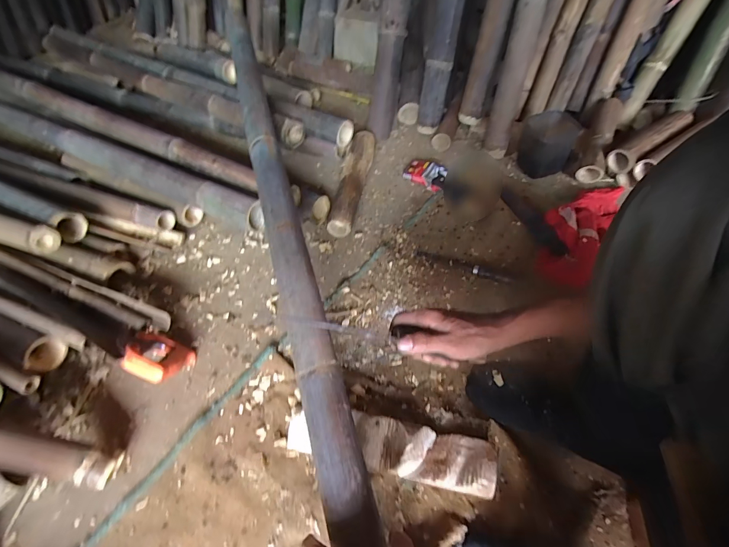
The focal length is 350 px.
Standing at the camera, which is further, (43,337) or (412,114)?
(412,114)

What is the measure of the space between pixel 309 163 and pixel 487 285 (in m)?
0.59

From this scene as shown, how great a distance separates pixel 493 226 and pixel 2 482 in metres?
0.96

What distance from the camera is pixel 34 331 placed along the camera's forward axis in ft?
1.94

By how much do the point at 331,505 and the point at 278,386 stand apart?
9.55 inches

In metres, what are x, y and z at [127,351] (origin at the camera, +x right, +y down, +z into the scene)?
(-0.380, 0.125, 0.558)

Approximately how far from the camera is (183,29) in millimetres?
1505

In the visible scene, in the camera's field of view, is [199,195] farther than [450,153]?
No

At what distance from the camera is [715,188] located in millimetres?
199

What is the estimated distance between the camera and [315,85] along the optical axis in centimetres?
125.1

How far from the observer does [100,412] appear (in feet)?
2.00

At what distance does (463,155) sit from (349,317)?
568 mm

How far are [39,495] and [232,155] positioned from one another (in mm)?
945

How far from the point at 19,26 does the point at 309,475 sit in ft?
7.16

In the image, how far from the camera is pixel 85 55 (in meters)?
1.30

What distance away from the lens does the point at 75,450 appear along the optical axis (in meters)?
0.51

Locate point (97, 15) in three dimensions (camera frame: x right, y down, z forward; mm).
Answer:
(-1300, -1254, 1696)

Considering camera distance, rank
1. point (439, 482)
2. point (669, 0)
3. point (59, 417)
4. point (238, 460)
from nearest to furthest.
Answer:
point (439, 482)
point (238, 460)
point (59, 417)
point (669, 0)

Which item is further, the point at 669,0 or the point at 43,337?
the point at 669,0

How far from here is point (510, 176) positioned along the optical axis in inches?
35.25

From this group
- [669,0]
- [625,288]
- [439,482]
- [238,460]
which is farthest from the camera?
[669,0]

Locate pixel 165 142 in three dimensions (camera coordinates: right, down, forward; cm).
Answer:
(-49.8, -32.9, 87.5)

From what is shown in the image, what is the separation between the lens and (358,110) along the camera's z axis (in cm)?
121.6
